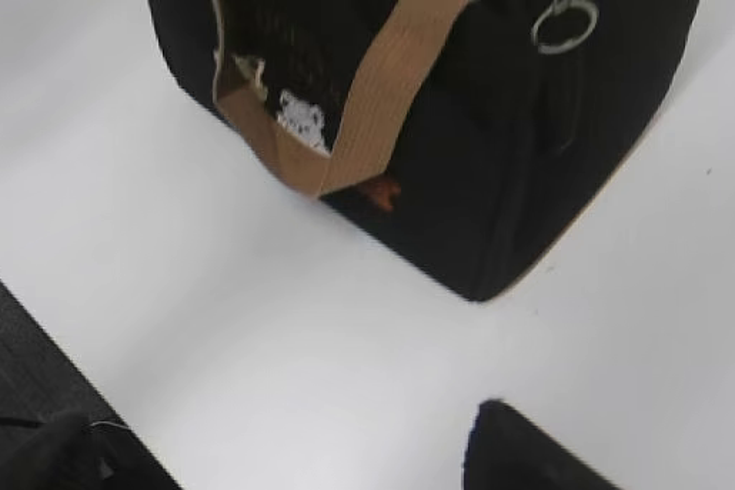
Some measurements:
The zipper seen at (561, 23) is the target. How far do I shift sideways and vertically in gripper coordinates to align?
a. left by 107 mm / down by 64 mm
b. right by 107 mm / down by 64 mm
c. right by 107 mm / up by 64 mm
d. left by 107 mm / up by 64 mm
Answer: c
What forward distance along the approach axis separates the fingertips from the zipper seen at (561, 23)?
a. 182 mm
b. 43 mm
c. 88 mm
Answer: a
